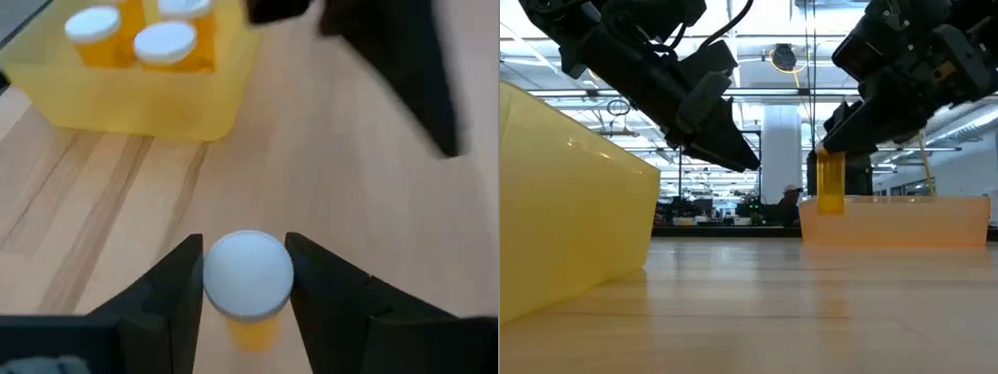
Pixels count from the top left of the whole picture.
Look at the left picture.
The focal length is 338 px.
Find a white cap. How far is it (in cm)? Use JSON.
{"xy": [247, 272], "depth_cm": 9.4}
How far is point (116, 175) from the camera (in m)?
0.256
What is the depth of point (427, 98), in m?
0.119
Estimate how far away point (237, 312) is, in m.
0.089
